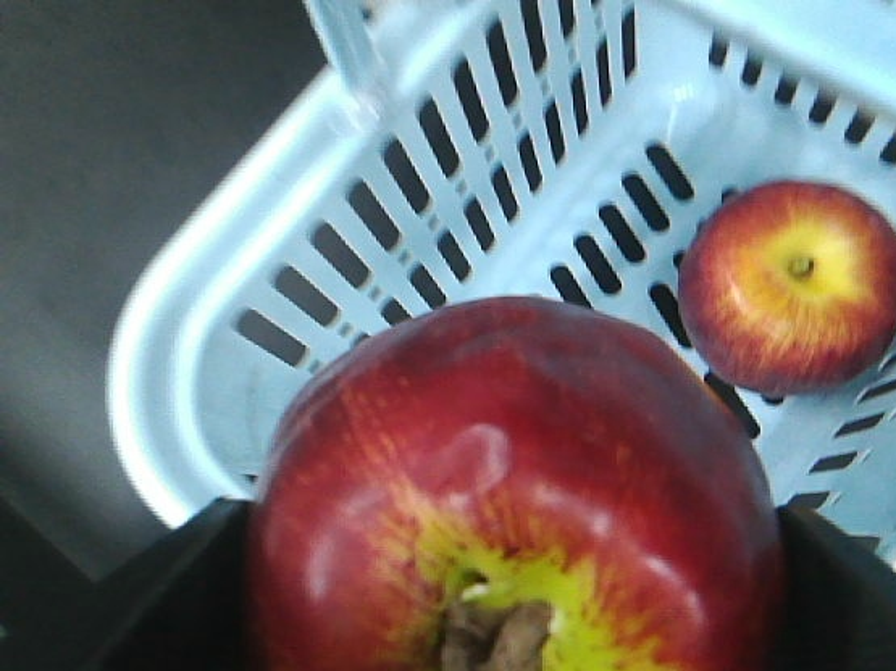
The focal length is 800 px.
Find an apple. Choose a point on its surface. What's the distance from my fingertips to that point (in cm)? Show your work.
Where the fingertips would meet: at (521, 561), depth ≈ 12.0 cm
Apple: at (514, 549), depth ≈ 8.9 cm
Ahead = object depth − fingertip depth = 8.9 − 12.0 = -3.1 cm
Right of the fingertips ≈ -0.1 cm
Down from the fingertips ≈ -0.9 cm
Distance = √(ahead² + right² + down²) = √((-3.1)² + (-0.1)² + (-0.9)²) = 3.2 cm
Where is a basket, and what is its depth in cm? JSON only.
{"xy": [533, 145], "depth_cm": 31.4}
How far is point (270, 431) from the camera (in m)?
0.243
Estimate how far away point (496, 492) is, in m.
0.088
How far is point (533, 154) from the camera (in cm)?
32.0
